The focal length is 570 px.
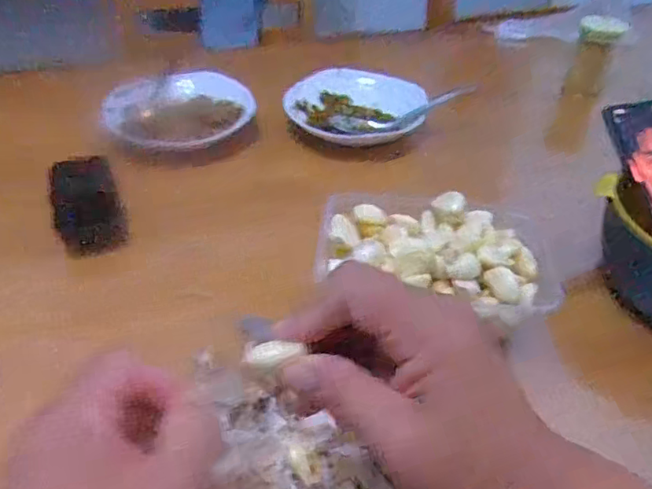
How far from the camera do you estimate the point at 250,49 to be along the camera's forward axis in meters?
1.190

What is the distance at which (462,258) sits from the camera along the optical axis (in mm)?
380

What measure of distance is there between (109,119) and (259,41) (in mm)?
670

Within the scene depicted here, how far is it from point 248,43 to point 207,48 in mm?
85

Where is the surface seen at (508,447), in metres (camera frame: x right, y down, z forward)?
(0.092, 0.103, 0.287)

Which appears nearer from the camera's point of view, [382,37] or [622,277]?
[622,277]

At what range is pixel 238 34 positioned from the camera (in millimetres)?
1172

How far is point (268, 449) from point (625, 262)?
0.314m

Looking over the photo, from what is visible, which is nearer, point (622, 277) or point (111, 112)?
point (622, 277)

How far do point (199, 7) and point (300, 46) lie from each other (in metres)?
0.214

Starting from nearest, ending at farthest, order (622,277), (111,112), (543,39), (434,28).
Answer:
(622,277)
(111,112)
(543,39)
(434,28)

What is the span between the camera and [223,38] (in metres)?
1.173

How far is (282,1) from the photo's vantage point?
3.735 feet

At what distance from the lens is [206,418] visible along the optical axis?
0.235m

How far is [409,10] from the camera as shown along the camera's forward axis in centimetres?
105.6

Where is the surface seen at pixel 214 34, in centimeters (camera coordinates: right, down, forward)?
(-23.0, -43.3, 116.7)

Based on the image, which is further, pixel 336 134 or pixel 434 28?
pixel 434 28

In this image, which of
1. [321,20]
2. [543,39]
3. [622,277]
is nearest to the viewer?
[622,277]

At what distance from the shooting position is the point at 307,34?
116.3cm

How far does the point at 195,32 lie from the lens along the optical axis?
3.802ft

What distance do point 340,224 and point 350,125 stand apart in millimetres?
228

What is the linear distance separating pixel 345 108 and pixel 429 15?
50.3 cm

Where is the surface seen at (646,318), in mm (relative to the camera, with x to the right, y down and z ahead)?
(249, 58, 441)
